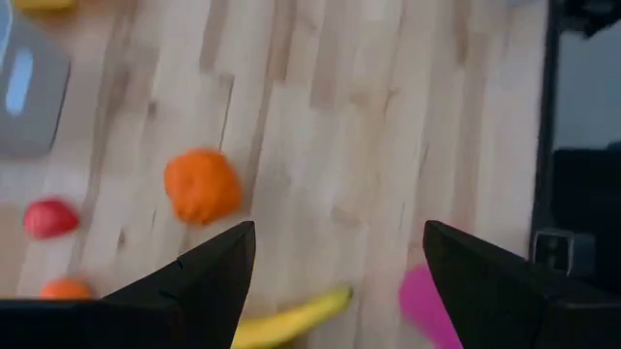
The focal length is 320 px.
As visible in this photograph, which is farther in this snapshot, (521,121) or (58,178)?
(521,121)

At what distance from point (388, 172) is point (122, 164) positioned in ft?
0.953

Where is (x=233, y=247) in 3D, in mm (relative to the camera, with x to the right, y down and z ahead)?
(-21, 18, 83)

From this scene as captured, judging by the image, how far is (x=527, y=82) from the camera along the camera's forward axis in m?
0.375

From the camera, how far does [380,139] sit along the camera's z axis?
14.07 inches

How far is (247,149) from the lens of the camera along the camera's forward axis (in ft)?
1.136

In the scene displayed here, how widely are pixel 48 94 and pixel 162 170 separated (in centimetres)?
13.3

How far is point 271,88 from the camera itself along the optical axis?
1.164ft

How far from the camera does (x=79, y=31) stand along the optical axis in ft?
1.138

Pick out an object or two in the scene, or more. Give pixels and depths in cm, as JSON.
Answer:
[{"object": "orange fruit", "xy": [201, 184], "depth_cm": 27.7}, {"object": "banana", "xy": [290, 318], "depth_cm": 30.1}]

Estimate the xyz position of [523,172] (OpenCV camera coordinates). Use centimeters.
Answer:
(24.5, -0.7, 36.3)

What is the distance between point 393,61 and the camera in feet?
1.207

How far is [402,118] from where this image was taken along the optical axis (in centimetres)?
36.1

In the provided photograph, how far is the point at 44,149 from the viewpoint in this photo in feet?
1.066

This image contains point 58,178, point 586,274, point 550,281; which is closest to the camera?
point 550,281

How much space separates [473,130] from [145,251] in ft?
1.275

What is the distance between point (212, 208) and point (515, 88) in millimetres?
371

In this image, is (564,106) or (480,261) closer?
(480,261)
